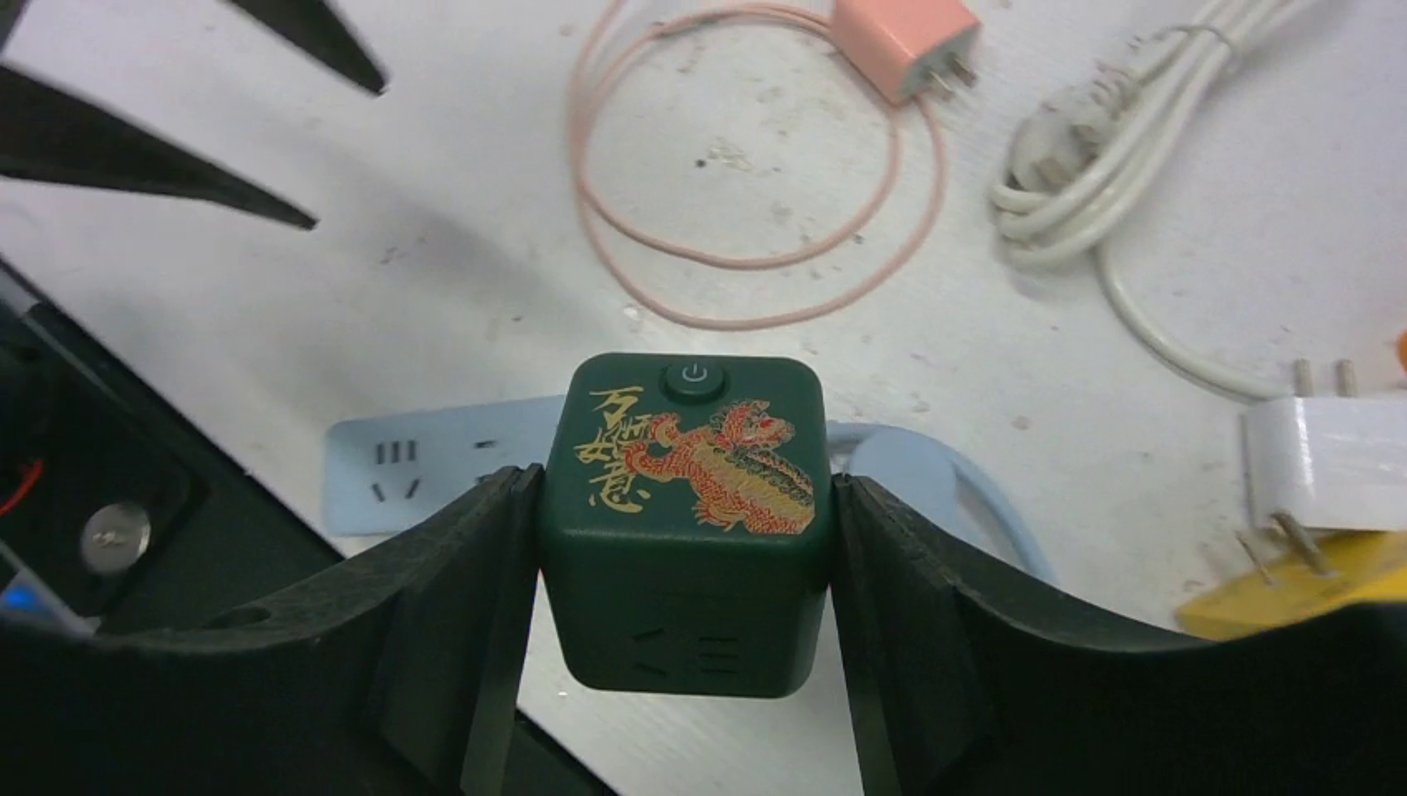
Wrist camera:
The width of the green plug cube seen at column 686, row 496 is 5.2 cm.
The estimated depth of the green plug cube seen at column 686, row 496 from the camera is 13.0 cm.
